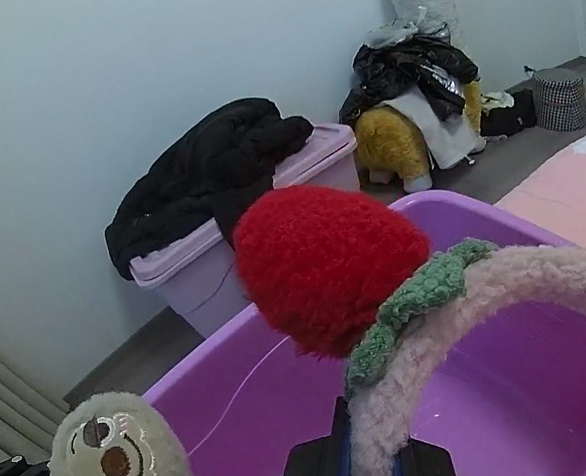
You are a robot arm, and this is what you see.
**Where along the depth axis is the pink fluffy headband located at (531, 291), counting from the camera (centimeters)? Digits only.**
9.0

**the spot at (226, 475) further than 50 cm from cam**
nope

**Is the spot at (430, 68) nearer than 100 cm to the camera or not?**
nope

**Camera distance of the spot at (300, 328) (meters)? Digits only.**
0.121

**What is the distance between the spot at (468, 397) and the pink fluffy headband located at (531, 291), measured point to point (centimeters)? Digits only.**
32.8

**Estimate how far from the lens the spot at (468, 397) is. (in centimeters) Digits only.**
36.0

